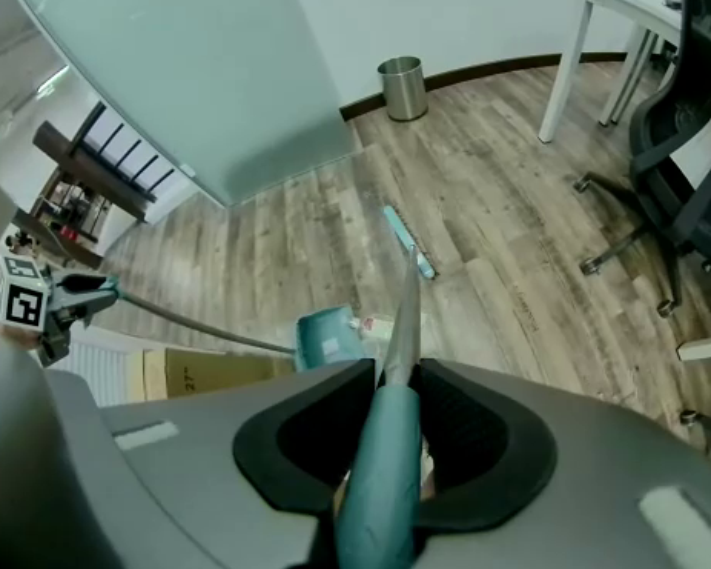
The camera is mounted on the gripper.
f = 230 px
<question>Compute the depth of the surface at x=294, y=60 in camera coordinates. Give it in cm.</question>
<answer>approximately 65.5 cm</answer>
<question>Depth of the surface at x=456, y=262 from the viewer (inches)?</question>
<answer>approximately 30.3 in</answer>
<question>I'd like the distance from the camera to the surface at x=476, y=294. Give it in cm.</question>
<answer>approximately 71.6 cm</answer>
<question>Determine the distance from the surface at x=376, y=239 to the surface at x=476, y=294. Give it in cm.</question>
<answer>approximately 43.6 cm</answer>
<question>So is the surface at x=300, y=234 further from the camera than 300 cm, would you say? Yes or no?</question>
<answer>no</answer>
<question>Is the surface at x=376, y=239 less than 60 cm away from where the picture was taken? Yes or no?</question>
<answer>no</answer>
